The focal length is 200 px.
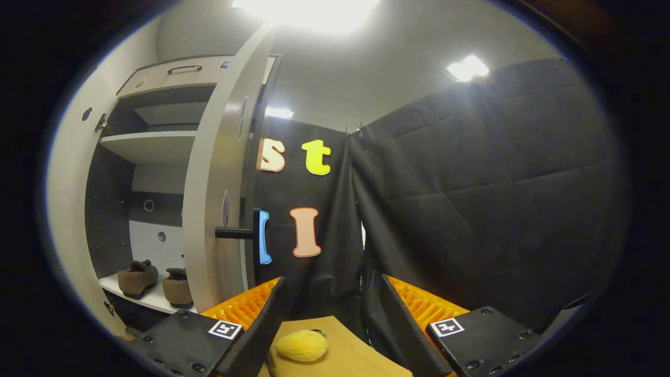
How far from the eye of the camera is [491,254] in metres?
0.489

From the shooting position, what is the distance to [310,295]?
0.972m

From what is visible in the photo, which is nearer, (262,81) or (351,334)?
(262,81)

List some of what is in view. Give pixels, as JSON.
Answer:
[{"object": "yellow soft toy", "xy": [302, 345]}, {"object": "wooden floor", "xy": [355, 369]}]

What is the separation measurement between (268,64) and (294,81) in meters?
0.995

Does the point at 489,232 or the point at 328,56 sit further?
the point at 328,56

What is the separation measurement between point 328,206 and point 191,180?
1.091 meters

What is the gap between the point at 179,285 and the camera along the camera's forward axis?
284 mm

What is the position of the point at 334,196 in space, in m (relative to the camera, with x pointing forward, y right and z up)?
(1.222, -0.002, -0.058)

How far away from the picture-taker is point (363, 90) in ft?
4.515

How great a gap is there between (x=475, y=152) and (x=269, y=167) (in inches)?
41.18

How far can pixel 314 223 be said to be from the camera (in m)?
1.113

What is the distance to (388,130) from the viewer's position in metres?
1.054

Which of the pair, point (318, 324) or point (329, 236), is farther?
point (329, 236)

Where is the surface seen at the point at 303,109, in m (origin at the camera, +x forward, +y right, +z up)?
(1.278, -0.220, 0.651)

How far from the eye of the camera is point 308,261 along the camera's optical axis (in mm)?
1030

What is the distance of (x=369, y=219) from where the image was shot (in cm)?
107.9

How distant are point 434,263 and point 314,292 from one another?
71.1 cm
